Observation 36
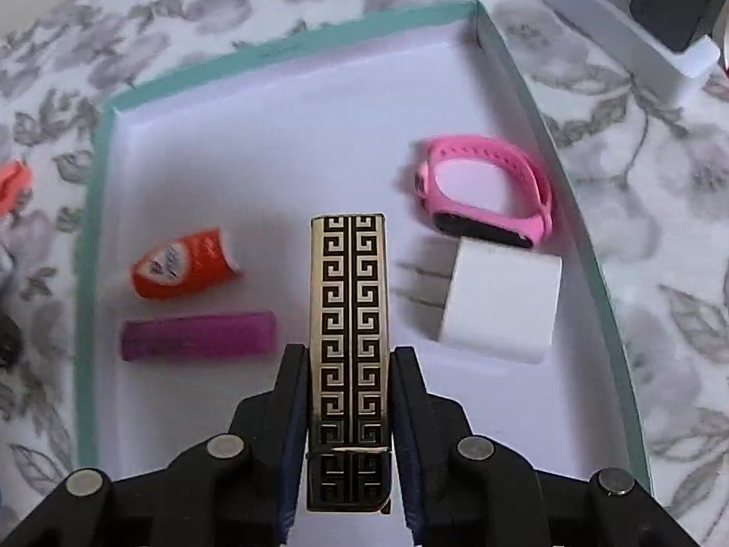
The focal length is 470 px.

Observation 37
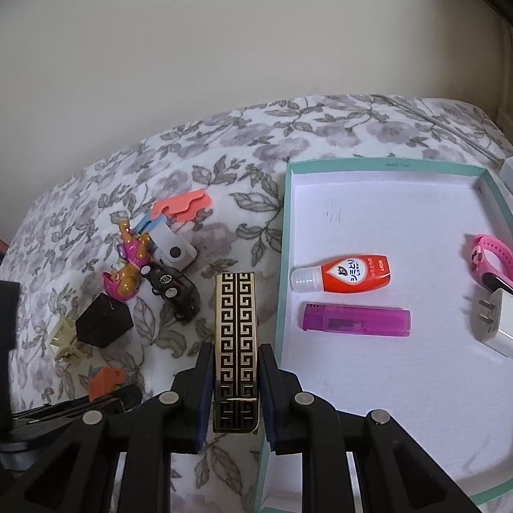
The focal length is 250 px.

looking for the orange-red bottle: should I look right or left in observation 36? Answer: left
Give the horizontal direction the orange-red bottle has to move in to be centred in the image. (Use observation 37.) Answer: left
